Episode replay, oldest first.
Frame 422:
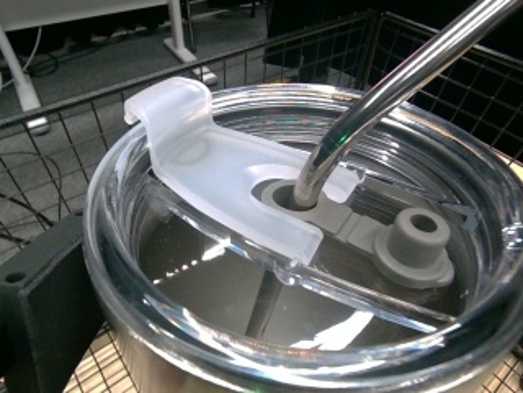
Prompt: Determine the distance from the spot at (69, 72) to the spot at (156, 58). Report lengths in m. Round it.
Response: Just about 0.4 meters.

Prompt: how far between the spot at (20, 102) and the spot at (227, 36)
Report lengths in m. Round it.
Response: About 1.1 meters apart.

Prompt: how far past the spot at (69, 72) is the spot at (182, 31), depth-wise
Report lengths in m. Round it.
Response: About 0.3 meters.

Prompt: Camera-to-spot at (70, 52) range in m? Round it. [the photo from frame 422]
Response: It's 1.8 meters away.

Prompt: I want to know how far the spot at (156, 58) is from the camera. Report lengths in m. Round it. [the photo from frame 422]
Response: Depth: 1.8 meters.

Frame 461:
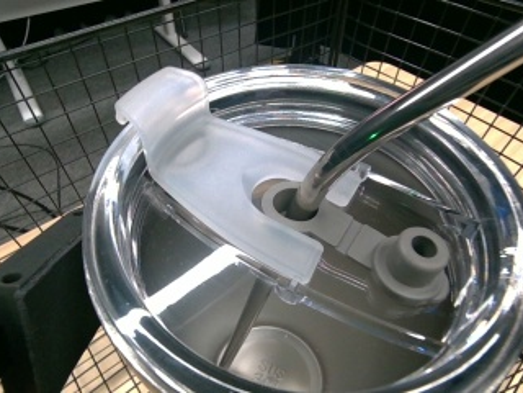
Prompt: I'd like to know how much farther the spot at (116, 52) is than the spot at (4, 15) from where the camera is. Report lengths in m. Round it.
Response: Depth difference is 0.4 meters.

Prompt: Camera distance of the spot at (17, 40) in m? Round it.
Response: Approximately 1.6 meters.

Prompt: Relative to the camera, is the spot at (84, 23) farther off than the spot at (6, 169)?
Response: yes

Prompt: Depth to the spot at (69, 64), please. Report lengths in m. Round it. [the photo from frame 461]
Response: Looks like 1.7 meters.

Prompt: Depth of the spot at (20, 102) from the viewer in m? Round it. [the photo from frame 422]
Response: I'd estimate 1.5 meters.

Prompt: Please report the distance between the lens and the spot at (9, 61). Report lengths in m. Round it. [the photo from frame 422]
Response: Roughly 1.5 meters from the viewpoint.

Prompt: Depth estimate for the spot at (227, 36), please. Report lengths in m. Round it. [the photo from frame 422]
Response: It's roughly 2.0 meters from the lens.

